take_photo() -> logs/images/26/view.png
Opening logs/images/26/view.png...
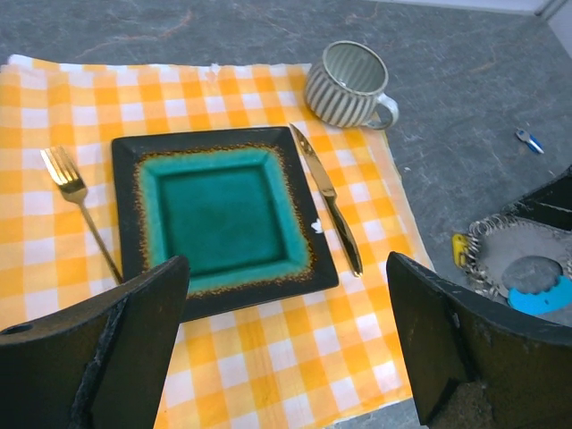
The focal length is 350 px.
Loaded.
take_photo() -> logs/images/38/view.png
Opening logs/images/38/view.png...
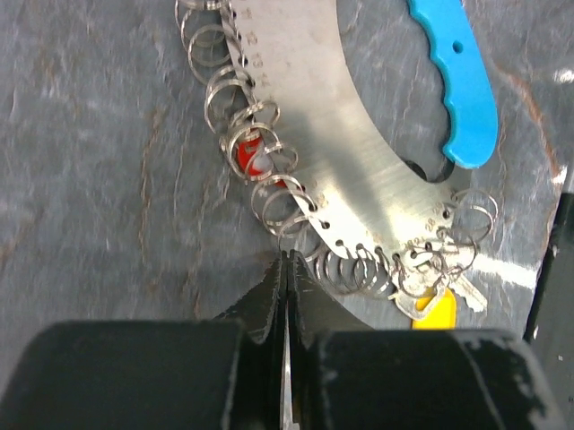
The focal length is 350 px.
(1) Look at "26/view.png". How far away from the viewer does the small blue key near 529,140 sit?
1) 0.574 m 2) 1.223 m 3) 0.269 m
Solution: 1)
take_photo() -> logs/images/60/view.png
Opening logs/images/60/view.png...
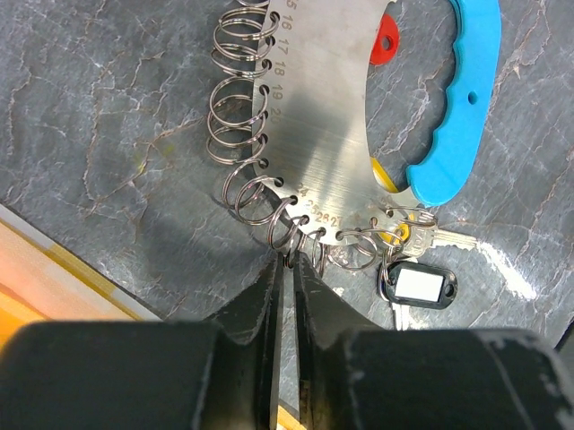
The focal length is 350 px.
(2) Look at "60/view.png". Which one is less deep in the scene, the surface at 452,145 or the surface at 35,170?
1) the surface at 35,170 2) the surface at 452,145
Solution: 1)
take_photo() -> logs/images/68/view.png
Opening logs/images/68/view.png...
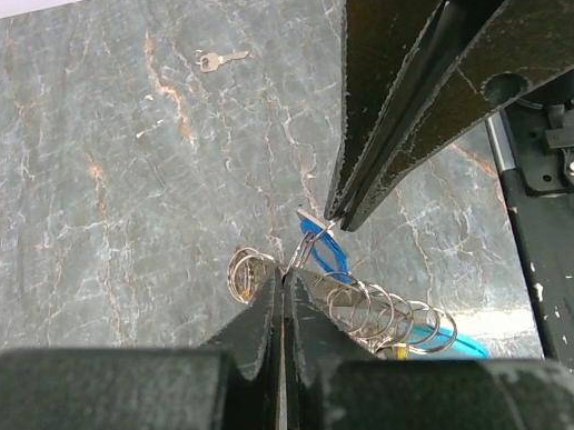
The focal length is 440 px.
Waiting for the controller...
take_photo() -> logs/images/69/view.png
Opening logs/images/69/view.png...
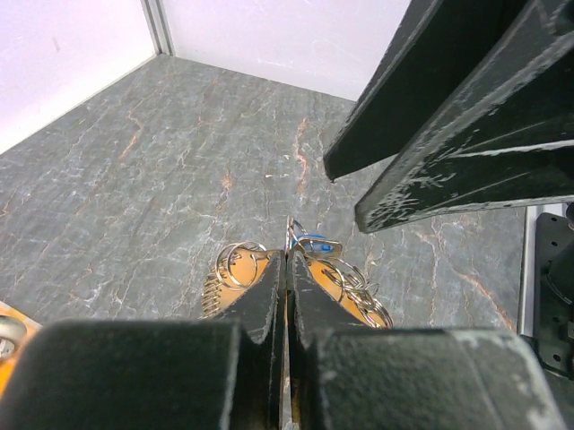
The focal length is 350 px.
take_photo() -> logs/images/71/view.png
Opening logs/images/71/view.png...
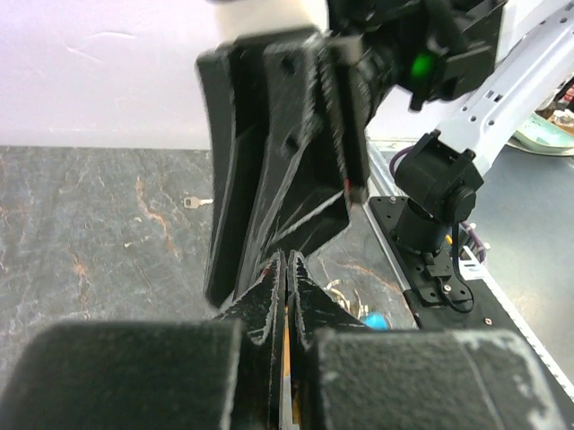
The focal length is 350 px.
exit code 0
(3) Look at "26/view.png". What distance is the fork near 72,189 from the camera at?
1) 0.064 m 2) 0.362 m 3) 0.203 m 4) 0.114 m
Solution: 2)
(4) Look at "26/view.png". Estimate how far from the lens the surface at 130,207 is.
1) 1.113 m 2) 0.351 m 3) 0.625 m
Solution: 2)
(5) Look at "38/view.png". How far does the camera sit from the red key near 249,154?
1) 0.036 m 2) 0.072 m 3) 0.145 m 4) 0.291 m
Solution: 3)
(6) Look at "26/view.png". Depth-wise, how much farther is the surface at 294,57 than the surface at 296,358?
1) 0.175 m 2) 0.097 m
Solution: 1)
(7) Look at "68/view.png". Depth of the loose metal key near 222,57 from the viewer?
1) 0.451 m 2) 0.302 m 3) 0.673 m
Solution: 1)
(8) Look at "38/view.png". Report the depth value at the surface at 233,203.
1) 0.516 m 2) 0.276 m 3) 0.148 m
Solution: 3)
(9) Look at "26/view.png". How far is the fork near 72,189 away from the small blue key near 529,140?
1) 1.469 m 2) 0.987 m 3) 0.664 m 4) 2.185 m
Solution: 3)
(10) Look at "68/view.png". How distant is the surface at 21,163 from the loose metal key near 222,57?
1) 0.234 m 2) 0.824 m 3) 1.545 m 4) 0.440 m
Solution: 1)
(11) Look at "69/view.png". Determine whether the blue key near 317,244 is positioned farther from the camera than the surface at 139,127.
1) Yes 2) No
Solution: 2)
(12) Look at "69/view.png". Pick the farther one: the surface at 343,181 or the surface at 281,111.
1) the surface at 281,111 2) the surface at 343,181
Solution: 1)
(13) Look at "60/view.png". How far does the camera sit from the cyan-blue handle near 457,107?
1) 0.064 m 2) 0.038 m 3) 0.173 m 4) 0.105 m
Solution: 3)
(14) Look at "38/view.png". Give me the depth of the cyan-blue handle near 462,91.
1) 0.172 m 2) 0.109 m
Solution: 1)
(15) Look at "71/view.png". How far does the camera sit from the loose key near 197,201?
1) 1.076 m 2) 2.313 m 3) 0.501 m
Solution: 3)
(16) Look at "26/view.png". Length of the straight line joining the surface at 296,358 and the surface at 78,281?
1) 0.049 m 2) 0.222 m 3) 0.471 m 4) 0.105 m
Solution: 2)
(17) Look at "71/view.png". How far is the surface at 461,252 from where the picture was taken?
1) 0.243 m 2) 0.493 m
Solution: 2)
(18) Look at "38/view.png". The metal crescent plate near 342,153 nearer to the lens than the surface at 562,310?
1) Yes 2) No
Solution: 1)
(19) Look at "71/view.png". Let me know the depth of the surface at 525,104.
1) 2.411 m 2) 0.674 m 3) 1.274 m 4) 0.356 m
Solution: 4)
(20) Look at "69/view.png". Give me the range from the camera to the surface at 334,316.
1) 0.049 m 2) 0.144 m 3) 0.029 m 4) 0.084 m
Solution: 4)
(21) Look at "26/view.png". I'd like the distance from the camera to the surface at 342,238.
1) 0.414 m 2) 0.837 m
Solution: 1)
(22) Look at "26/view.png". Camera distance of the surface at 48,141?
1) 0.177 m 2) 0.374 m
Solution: 2)
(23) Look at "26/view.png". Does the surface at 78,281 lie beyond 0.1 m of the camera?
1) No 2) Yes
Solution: 2)
